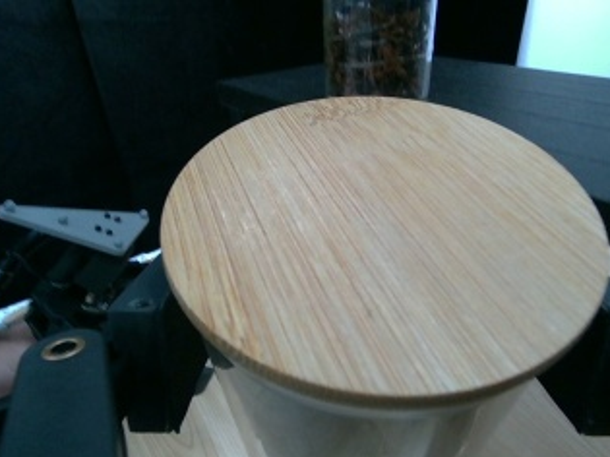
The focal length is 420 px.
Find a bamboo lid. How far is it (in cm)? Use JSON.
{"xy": [384, 244], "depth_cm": 6.8}
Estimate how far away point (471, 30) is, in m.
1.434
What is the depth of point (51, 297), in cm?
27.5
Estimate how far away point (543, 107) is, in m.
0.229
